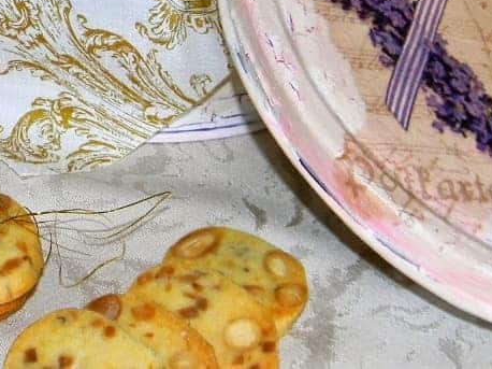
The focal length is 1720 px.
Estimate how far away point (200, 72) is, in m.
0.588
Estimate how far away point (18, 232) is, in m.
0.566
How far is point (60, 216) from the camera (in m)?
0.594
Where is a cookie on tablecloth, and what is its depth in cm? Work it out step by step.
Position in the image: (247, 268)
Opposite edges: (185, 236), (306, 299)
Size in pixels = √((306 − 185)² + (299 − 236)²) = 136 px
True size ≈ 4.5 cm
Depth = focal length × true size / size in pixels = 1720 × 4.5 / 136 = 56.9 cm
